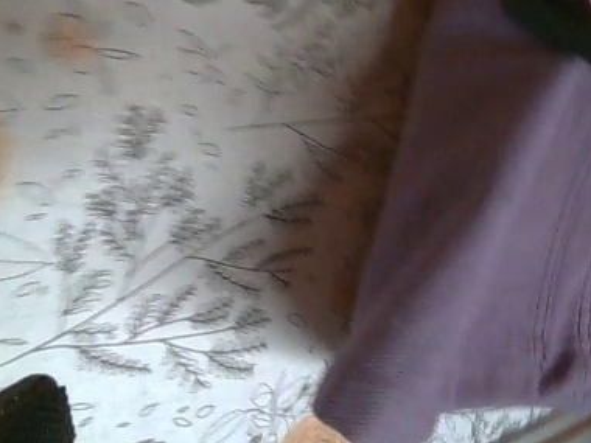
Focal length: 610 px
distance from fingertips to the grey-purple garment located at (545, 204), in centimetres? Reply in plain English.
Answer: Around 20.7 centimetres, I'd say.
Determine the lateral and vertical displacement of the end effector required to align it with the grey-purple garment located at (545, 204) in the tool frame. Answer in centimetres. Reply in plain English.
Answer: It's 8.8 centimetres right and 5.6 centimetres down in the gripper's frame.
